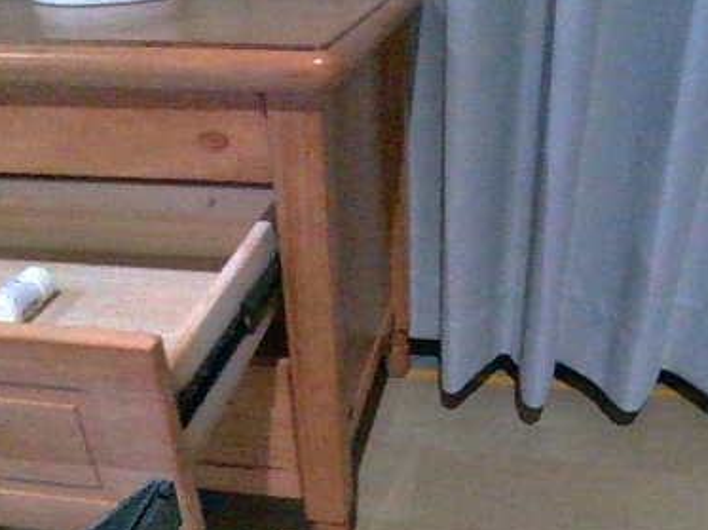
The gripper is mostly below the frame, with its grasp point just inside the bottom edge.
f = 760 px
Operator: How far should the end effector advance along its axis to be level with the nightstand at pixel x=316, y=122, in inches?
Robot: ~16.8 in
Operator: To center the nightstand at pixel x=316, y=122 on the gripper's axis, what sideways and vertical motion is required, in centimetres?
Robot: left 7.8 cm, then down 5.7 cm
